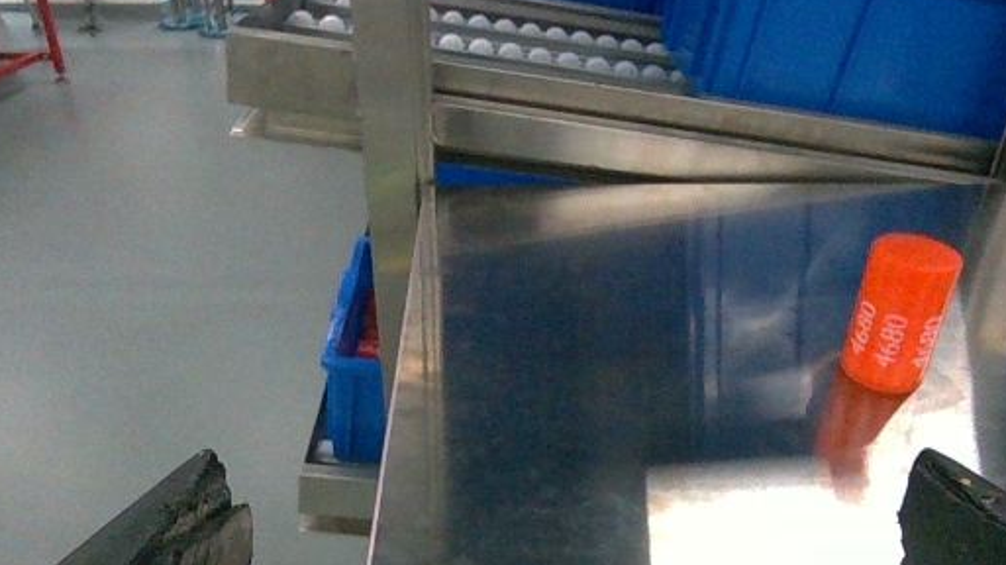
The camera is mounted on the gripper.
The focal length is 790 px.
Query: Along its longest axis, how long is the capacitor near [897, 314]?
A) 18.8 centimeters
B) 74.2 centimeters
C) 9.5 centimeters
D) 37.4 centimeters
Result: C)
